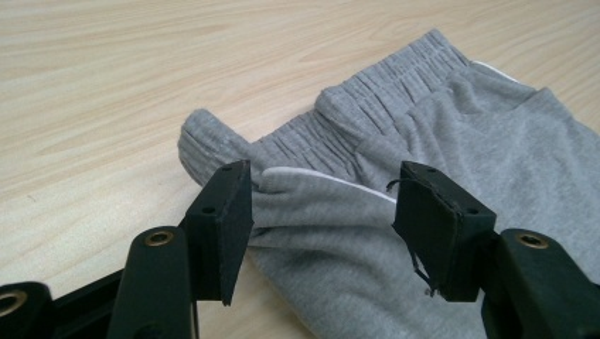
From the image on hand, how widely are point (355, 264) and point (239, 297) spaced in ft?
0.20

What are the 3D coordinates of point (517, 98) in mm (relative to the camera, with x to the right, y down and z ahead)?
(174, -57, 243)

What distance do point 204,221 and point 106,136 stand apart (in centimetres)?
14.9

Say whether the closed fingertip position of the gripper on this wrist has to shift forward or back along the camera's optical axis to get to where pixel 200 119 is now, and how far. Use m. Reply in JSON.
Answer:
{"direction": "forward", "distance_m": 0.033}

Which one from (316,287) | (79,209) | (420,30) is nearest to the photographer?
(316,287)

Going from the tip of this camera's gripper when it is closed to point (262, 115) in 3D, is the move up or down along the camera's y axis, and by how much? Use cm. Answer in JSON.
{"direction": "up", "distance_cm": 4.5}

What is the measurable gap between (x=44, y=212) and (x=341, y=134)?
0.545 ft

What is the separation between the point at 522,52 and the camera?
0.30 m

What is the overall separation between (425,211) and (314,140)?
11.3 centimetres

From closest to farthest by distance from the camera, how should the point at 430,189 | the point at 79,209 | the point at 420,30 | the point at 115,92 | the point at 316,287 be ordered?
the point at 430,189 → the point at 316,287 → the point at 79,209 → the point at 115,92 → the point at 420,30

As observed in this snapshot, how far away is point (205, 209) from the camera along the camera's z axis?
0.244 feet

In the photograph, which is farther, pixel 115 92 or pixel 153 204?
pixel 115 92

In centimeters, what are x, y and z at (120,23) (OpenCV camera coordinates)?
(-13.4, -10.9, 22.7)

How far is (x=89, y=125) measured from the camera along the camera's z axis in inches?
7.24

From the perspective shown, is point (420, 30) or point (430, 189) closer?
point (430, 189)

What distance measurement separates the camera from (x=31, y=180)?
0.535ft

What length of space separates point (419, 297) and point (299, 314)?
0.174 feet

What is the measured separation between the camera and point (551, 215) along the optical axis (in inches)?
7.95

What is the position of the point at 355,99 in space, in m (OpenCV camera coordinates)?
(0.037, -0.046, 0.203)

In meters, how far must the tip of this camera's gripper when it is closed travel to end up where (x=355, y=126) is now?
0.09

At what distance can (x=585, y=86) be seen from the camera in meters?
0.29

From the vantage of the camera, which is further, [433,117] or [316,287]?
[433,117]

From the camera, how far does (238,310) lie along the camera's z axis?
150mm

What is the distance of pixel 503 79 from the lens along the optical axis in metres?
0.25

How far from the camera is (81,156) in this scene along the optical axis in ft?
0.57

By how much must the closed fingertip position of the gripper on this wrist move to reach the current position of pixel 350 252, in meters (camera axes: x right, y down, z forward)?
(0.012, 0.028, 0.017)

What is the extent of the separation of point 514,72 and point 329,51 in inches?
6.93
